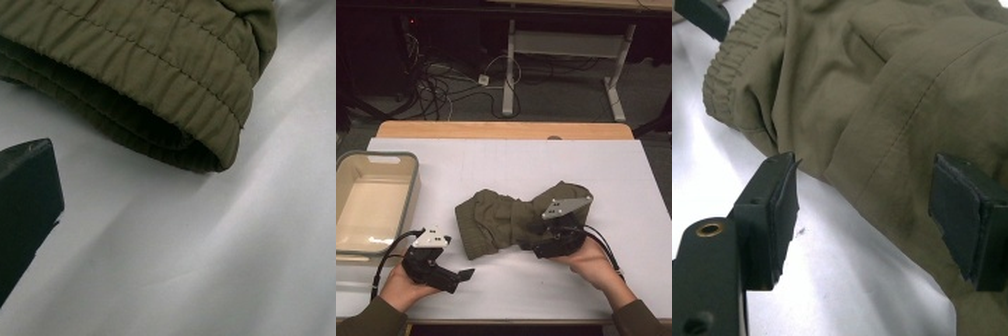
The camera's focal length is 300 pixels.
Along the camera's viewing axis, the garment at pixel 132,63 is 9.7 cm out.
In this image, the depth of point 169,277 is roughly 11.1 cm.
In camera coordinates, point 29,244 has a depth of 7.1 cm.
From the lens, point 282,62 is about 16.9 cm away.
As the crow flies, point 242,86 to point 282,62 is 9.1 cm.
Between point 157,168 and point 260,317, the lens is nearest to point 260,317.
